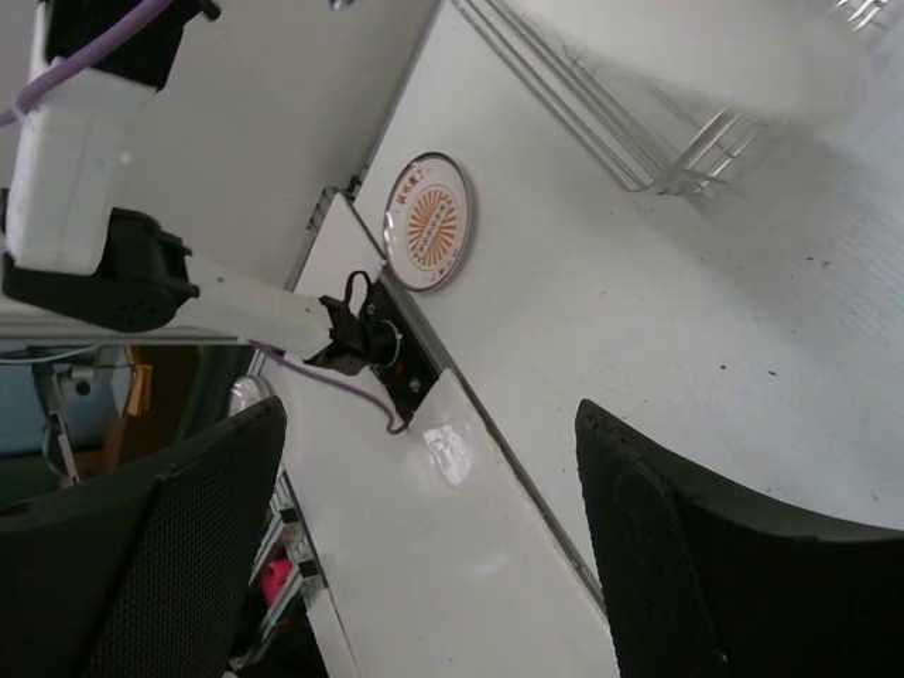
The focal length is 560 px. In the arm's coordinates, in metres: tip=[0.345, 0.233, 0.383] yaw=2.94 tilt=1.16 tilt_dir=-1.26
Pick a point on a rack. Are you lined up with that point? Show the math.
Rack: at (660, 141)
Spot straight below the gripper: (826, 385)
Offset right in the picture ≈ -0.122 m
Offset up in the picture ≈ 0.215 m
Picture right, in the arm's axes = (cos(yaw), sin(yaw)) = (cos(2.94), sin(2.94)) = (-0.980, 0.200)
Picture up, in the arm's axes = (-sin(yaw), cos(yaw)) = (-0.200, -0.980)
Move = offset right × picture right + offset up × picture up = -0.122 × (-0.980, 0.200) + 0.215 × (-0.200, -0.980) = (0.077, -0.235) m
New position = tip + move = (0.345, 0.233) + (0.077, -0.235) = (0.422, -0.002) m
Distance to move = √(0.077² + (-0.235)²) = 0.247 m
Lined up (within 0.02 m)? 0.247 ≥ 0.02, so no
